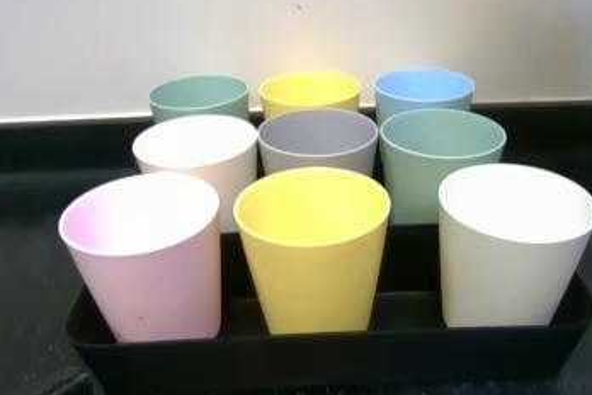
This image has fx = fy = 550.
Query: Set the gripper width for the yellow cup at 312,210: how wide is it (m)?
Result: 0.063 m
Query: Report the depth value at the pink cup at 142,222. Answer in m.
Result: 0.289 m
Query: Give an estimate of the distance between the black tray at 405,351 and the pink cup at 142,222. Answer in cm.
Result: 15.1 cm
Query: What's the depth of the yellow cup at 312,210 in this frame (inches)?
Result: 11.8 in
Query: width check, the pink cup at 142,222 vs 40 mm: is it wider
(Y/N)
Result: Y
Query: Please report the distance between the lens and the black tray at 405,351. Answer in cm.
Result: 27.2 cm
